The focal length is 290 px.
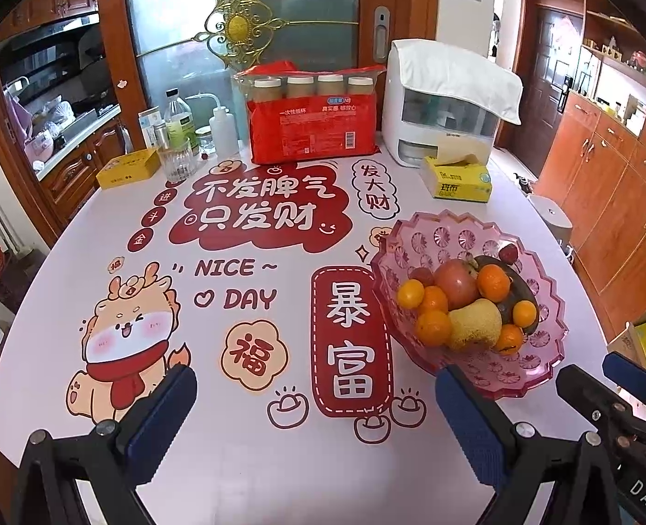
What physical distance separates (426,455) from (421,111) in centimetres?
59.1

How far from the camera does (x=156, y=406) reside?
7.2 cm

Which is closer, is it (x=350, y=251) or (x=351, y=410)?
(x=351, y=410)

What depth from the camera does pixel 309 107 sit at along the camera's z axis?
1.734 ft

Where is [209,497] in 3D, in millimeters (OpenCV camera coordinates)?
(-115, 236, 198)

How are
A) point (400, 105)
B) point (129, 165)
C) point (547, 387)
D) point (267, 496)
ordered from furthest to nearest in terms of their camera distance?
point (129, 165) → point (400, 105) → point (547, 387) → point (267, 496)

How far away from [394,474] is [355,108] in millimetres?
637

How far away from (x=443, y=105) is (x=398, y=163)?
182 mm

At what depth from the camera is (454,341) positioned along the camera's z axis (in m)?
0.28

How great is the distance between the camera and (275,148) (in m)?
0.58

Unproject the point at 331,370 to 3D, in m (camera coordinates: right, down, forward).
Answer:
(0.010, 0.121, 0.304)

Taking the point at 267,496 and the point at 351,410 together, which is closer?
the point at 267,496

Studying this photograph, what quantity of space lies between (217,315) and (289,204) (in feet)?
0.81

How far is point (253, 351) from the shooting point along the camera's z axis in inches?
12.54

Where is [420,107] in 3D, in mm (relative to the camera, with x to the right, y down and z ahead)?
(200, -322, 501)

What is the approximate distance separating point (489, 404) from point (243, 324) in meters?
0.31

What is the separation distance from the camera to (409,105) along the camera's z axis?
50.0cm

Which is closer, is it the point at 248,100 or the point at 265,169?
the point at 248,100

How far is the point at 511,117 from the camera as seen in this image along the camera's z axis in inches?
18.24

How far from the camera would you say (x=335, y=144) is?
601mm

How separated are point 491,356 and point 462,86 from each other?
19.21 inches

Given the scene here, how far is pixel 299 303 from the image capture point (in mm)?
366

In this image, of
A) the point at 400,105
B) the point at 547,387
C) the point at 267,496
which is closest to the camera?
the point at 267,496
